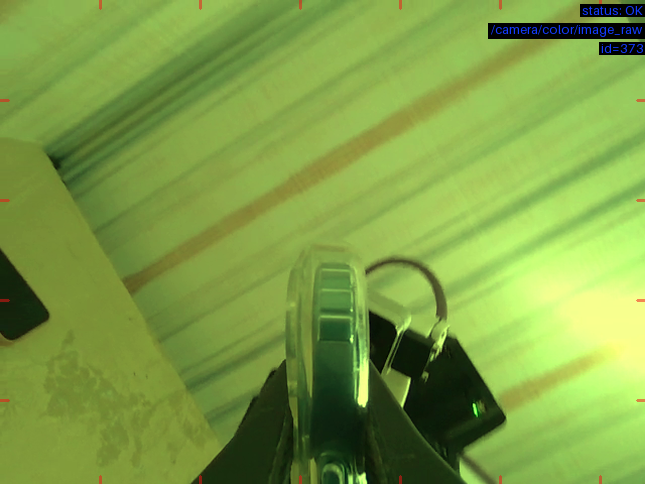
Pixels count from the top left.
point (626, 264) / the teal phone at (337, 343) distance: 31.1 inches
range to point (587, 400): 27.2 inches
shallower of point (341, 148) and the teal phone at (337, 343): The teal phone at (337, 343)
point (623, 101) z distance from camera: 25.2 inches
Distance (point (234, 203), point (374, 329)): 21.8 inches
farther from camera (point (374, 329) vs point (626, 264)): Point (626, 264)
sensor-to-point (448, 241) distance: 26.9 inches
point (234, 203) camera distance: 27.8 inches
